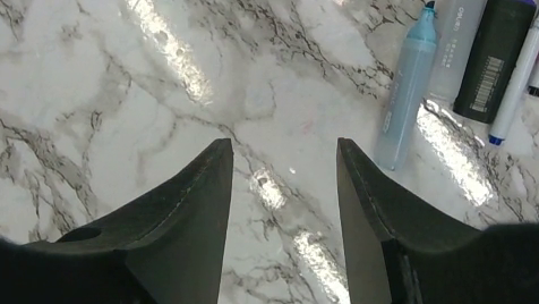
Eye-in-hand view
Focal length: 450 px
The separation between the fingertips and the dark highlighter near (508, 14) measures 0.176 metres.
